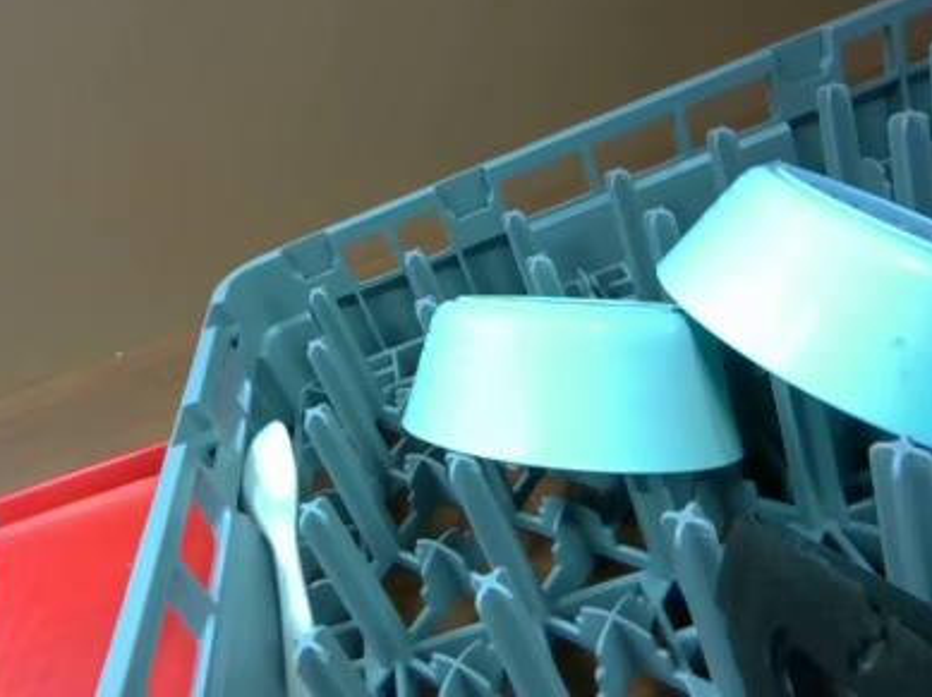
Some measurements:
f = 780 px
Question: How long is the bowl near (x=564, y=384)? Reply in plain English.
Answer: 10.1 cm, roughly.

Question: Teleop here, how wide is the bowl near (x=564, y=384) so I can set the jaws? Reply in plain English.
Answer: Looks like 5.3 cm.

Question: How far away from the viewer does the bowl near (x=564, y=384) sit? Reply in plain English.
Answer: 24.0 cm from the camera.

